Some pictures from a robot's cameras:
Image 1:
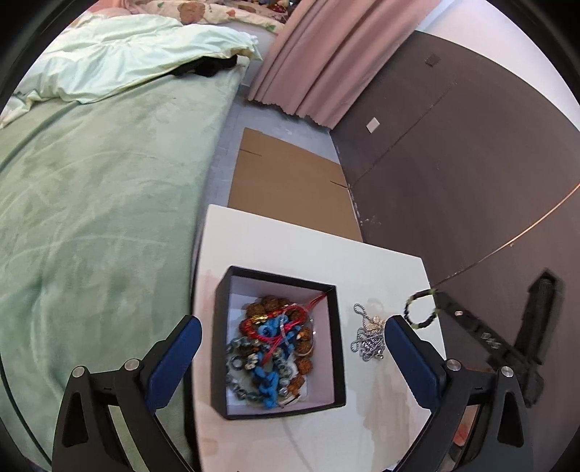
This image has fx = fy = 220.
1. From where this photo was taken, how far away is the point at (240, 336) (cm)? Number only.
19.9
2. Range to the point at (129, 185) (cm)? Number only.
21.2
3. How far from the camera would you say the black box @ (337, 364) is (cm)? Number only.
18.2
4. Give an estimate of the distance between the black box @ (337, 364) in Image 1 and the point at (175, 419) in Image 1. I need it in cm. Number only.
15.9
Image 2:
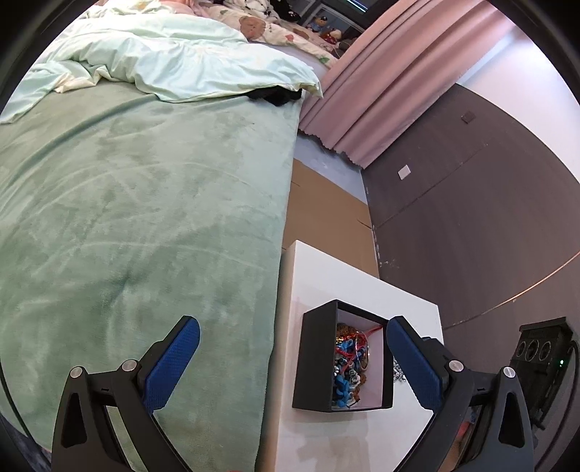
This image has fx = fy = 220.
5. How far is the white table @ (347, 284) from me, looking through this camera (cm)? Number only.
34.4
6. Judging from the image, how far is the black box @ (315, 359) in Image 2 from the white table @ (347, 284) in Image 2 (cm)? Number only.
16.0
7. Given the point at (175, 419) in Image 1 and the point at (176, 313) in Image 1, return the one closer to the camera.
point at (175, 419) in Image 1
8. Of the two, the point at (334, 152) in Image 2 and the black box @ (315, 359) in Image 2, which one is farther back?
point at (334, 152) in Image 2
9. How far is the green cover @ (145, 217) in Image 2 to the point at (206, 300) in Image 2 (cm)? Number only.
11.8
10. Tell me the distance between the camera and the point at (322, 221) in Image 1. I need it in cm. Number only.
105.5
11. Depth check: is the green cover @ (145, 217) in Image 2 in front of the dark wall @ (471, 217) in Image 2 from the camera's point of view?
yep
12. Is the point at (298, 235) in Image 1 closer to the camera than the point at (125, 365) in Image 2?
nope
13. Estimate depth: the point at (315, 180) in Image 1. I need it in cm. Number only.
120.1
